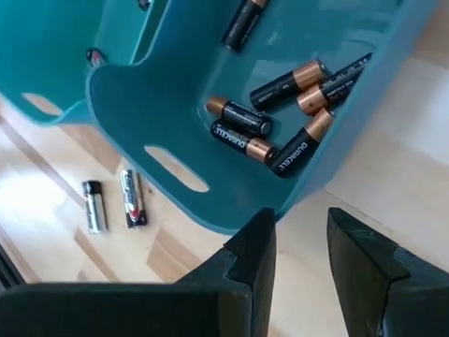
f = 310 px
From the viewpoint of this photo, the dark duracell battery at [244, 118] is 197 millimetres away.
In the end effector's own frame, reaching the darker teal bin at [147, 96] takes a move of 85 millimetres to the left, 33 millimetres up and 94 millimetres forward.
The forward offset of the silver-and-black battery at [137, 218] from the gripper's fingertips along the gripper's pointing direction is 126 millimetres.
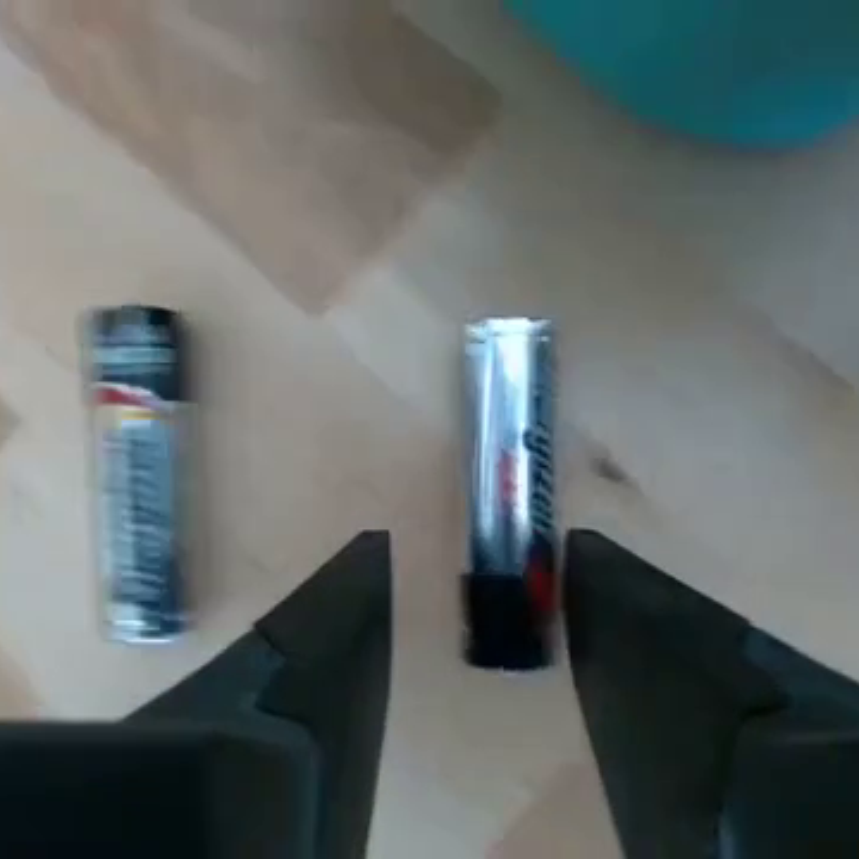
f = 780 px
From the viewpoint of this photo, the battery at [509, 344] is 111 millimetres away.
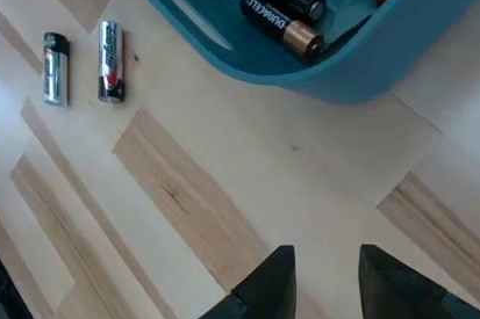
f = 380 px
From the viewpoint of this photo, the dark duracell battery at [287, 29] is 178 millimetres away.
